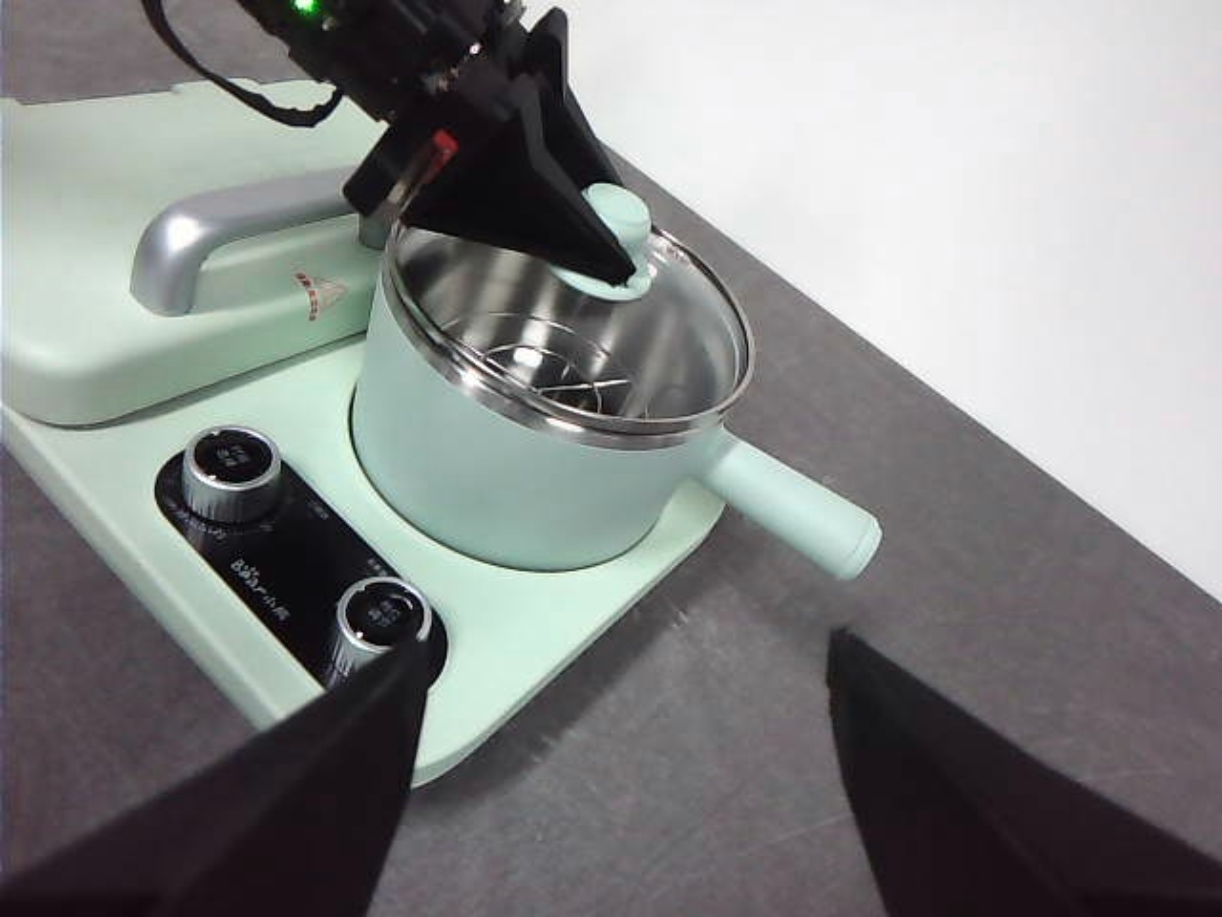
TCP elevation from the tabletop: 0.240 m
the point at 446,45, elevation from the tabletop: 0.222 m
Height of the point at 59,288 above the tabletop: 0.090 m
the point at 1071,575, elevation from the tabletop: 0.000 m
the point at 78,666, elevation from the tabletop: 0.000 m
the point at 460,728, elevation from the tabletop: 0.055 m
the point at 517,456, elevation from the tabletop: 0.119 m
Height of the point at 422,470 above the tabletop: 0.087 m
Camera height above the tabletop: 0.339 m
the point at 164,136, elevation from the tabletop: 0.089 m
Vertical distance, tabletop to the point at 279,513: 0.059 m
